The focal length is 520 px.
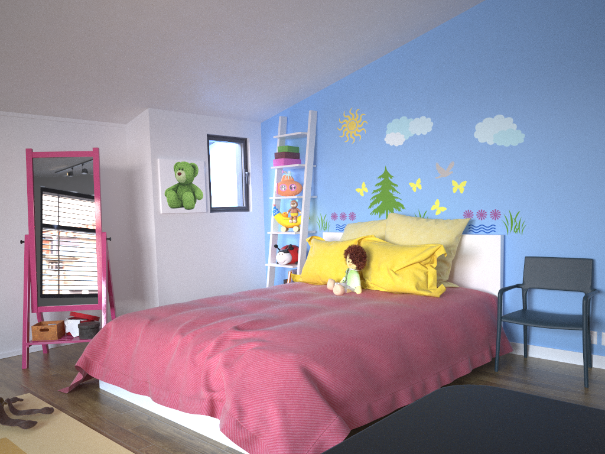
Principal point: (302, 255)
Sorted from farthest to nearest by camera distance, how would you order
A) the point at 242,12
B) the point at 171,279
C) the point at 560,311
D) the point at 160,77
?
the point at 171,279 → the point at 160,77 → the point at 560,311 → the point at 242,12

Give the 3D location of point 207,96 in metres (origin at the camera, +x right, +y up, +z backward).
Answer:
(-0.75, 1.26, -4.15)

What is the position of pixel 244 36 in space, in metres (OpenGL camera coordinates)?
(-0.37, 1.39, -3.33)

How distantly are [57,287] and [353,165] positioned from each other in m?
2.43

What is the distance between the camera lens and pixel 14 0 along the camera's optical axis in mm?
2548

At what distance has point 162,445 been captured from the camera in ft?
7.55

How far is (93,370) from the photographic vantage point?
2.85 m

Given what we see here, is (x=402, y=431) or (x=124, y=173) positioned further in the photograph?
(x=124, y=173)

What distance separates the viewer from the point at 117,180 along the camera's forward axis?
4368 mm

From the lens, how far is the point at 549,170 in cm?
330

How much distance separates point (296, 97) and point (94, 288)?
2.31m

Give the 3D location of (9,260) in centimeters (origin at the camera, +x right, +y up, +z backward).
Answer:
(-212, -4, -379)

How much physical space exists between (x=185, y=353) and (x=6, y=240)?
214 centimetres

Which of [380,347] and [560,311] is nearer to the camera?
[380,347]

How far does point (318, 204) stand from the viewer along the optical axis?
4.62 metres

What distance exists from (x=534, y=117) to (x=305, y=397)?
243cm

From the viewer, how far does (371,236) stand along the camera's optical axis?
3654 mm

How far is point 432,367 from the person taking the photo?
2687 mm

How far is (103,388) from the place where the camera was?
3044 millimetres

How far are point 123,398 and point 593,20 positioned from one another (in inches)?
136

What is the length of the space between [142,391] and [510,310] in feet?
7.93

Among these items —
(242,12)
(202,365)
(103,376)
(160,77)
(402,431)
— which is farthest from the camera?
(160,77)

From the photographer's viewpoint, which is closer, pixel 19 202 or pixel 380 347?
pixel 380 347
